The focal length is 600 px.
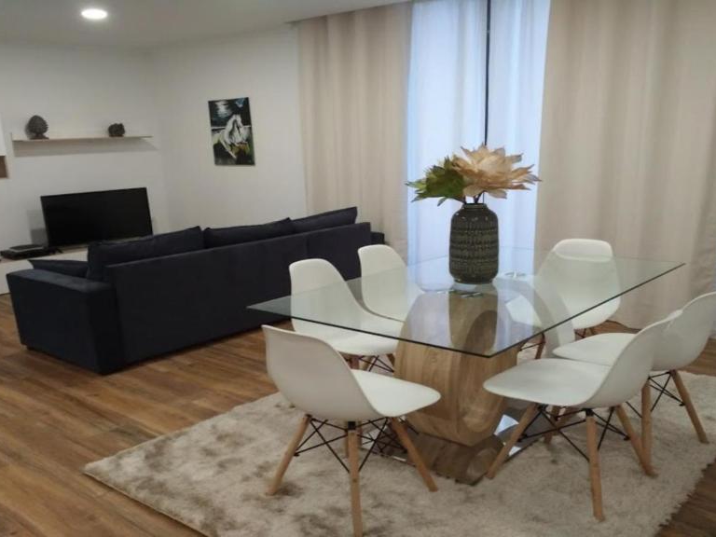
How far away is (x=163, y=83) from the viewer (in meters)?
7.14

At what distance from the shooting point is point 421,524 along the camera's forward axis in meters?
2.17

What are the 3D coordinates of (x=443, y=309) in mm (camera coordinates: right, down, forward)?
(354, 174, 2547)

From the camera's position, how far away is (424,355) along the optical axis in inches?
102

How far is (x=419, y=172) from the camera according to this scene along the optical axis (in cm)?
529

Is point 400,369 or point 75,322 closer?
point 400,369

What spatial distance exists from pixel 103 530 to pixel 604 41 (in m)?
4.10

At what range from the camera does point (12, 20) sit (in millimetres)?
4918

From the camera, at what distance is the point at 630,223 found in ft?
13.8

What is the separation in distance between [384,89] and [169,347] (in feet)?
9.47

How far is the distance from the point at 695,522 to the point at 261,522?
60.6 inches

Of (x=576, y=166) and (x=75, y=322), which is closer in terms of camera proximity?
(x=75, y=322)

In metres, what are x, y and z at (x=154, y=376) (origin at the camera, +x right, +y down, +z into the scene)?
(-1.27, 0.67, 3.67)

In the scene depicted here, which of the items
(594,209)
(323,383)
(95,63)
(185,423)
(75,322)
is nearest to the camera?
(323,383)

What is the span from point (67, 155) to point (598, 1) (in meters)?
5.48

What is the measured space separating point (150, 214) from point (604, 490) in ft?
20.5

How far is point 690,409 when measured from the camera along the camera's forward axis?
2703 millimetres

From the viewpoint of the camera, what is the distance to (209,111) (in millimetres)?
6706

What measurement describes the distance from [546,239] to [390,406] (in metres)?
2.84

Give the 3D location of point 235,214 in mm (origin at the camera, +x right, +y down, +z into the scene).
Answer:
(-1414, -616, 6826)

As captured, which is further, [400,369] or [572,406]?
[400,369]

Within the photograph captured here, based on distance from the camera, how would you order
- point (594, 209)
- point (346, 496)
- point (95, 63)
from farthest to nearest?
point (95, 63) > point (594, 209) > point (346, 496)

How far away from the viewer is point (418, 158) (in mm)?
5278
